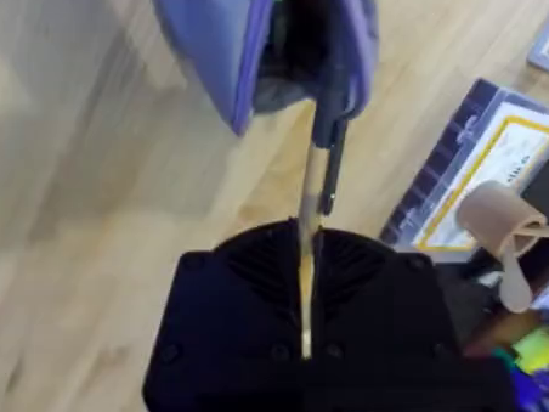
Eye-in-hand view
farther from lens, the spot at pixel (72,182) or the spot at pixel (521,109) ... the spot at pixel (521,109)
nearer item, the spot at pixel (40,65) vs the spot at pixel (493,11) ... the spot at pixel (40,65)
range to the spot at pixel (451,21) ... 33cm
